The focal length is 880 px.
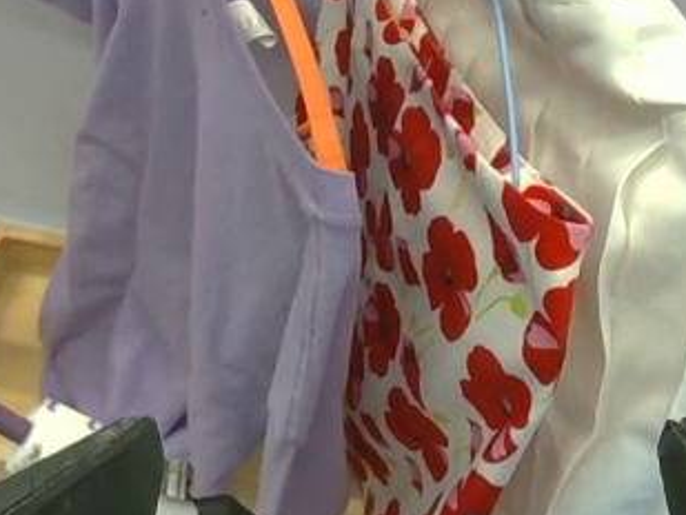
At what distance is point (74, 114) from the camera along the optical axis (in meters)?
0.83

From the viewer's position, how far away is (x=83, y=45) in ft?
2.56

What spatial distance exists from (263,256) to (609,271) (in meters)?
0.19

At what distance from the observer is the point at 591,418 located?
430 millimetres

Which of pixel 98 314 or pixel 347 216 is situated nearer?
pixel 347 216

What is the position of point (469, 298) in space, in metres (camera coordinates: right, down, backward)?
(0.065, 0.021, -0.447)

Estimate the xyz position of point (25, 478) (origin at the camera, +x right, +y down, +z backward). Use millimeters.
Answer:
(-40, 28, -111)

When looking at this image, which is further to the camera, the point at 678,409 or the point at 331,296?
the point at 331,296

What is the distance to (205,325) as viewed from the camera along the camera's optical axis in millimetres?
547

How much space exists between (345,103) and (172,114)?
14.0cm

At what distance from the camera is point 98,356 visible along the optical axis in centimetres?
72.6

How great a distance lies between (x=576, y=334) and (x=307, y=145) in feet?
0.52

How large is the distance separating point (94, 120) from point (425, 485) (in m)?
0.34

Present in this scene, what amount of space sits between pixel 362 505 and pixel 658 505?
0.34 m

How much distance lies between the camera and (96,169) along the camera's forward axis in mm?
647

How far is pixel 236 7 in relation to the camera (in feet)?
1.50

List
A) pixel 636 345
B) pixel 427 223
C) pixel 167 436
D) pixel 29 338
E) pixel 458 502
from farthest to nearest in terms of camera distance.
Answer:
pixel 29 338, pixel 167 436, pixel 427 223, pixel 458 502, pixel 636 345

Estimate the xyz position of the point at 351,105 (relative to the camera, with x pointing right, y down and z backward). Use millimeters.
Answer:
(7, -105, -620)

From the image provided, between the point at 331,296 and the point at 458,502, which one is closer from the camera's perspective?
the point at 331,296

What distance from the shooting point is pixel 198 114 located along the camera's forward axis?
0.50 meters

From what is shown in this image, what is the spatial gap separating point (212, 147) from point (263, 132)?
0.06 metres

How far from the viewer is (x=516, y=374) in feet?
1.36

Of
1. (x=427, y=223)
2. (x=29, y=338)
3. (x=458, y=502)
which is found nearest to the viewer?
(x=458, y=502)
